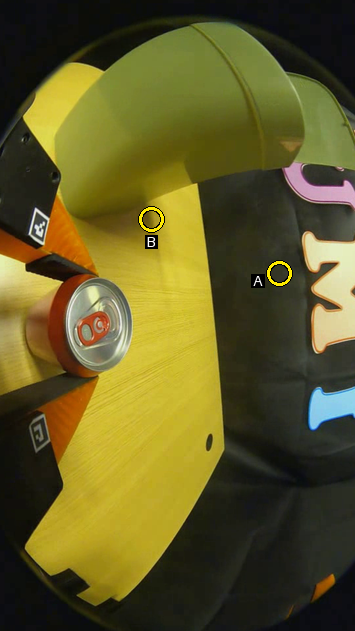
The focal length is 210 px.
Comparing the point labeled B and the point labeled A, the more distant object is the point labeled A.
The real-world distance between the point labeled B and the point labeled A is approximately 42 centimetres.
